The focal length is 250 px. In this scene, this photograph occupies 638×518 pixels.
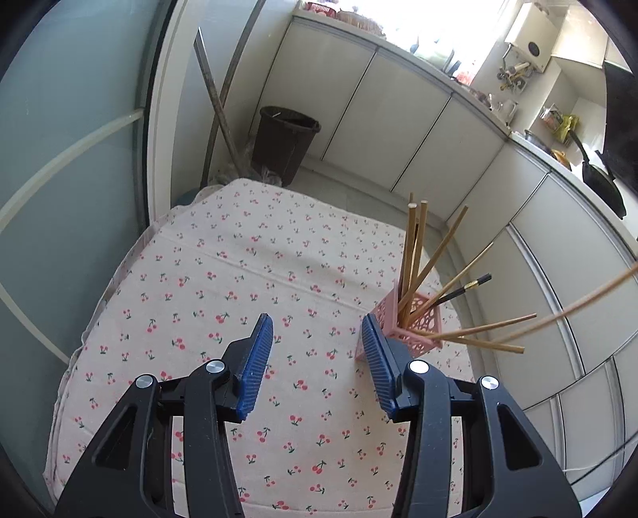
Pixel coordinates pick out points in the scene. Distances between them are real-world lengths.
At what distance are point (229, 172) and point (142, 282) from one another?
2.377 feet

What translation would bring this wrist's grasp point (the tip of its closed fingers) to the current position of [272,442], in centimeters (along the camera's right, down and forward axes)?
(-4.9, 16.1, 7.7)

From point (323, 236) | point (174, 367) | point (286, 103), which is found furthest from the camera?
point (286, 103)

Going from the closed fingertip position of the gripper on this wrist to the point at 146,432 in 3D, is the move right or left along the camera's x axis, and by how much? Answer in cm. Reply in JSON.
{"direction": "left", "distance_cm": 4.7}

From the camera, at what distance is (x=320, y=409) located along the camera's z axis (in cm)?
25.5

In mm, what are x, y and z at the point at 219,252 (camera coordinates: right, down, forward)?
(-150, -13, 352)

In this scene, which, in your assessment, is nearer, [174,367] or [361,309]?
[174,367]

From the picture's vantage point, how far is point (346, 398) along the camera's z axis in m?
0.275

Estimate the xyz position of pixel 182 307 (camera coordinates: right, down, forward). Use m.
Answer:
(-0.171, 0.058, 0.272)

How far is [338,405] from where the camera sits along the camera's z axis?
266mm

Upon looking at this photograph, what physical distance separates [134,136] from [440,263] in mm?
1254

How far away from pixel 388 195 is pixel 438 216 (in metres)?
0.337

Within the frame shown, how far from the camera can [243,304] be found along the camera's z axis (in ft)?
1.025

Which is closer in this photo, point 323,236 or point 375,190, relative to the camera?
point 323,236

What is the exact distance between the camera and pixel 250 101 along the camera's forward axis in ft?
2.826

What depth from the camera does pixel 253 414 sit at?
22.3 centimetres

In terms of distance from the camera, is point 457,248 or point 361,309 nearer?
point 361,309

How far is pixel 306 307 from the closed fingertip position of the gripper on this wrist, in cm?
22.2

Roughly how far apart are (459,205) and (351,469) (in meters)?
1.382

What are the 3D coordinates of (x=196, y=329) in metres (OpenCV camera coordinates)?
(-0.146, 0.083, 0.262)

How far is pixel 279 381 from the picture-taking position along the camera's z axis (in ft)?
0.860

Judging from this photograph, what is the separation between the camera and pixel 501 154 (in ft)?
3.063

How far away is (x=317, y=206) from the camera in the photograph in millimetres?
525

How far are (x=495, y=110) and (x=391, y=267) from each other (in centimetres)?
145.1

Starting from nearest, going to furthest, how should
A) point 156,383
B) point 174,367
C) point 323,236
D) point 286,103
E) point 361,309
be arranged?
point 156,383 < point 174,367 < point 361,309 < point 323,236 < point 286,103

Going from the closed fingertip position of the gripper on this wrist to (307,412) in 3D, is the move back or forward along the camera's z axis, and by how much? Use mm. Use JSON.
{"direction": "forward", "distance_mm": 116}

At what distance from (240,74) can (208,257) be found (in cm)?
70.0
